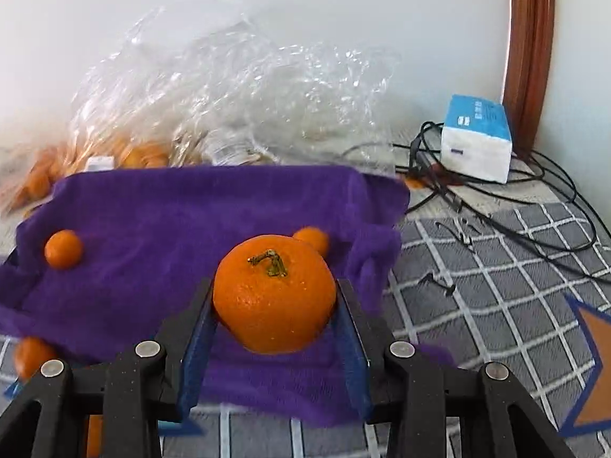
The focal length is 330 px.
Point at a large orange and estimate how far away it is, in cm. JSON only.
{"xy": [272, 287], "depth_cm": 9.5}
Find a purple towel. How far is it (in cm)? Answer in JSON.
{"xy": [155, 231], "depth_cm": 30.1}
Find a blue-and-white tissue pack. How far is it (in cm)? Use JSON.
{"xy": [476, 131], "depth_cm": 30.7}
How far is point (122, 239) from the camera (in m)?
0.295
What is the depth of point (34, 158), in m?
0.373
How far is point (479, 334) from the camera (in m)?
0.174
